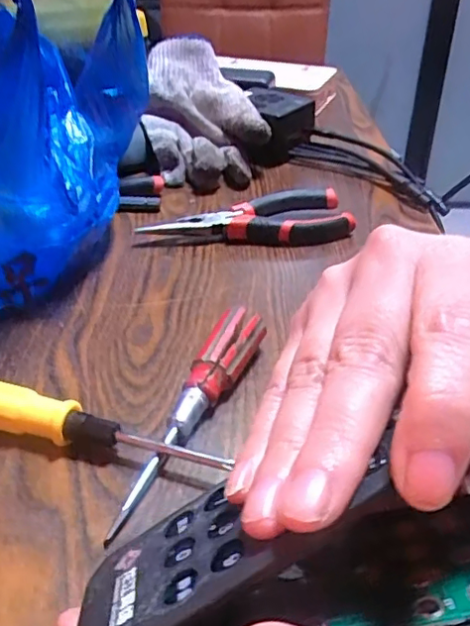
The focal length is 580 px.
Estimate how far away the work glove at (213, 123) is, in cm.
52.8
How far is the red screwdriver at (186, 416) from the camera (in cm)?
27.5
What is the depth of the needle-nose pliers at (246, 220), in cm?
43.5
